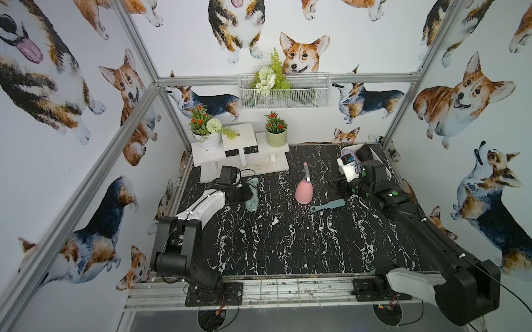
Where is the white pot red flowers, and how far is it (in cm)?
(208, 132), 89.9 cm
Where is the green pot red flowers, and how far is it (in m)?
(276, 128), 0.926 m
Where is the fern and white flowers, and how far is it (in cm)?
(268, 78), 80.4 cm
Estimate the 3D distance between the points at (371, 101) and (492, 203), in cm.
63.8
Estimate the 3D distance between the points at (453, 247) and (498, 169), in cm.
40.0
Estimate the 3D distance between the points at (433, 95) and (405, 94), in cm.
14.7
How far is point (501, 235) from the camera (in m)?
0.64
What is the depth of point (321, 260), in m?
0.83
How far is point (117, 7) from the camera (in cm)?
71.5
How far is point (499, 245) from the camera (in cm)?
64.2
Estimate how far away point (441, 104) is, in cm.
86.4
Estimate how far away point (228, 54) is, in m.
0.88
